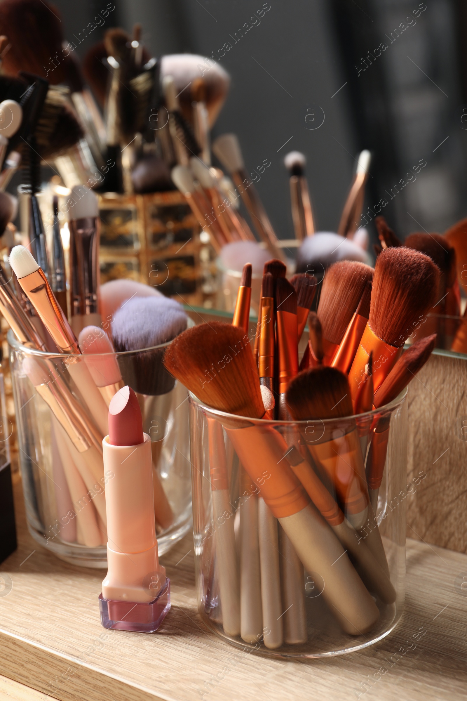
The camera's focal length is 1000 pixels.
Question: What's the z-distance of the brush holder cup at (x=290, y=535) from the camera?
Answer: 0.388 m

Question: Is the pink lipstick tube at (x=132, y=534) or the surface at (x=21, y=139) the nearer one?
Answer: The pink lipstick tube at (x=132, y=534)

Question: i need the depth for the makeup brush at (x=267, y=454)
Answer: 0.382 m

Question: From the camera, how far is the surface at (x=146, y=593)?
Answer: 0.421 m

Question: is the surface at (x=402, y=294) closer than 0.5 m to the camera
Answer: Yes

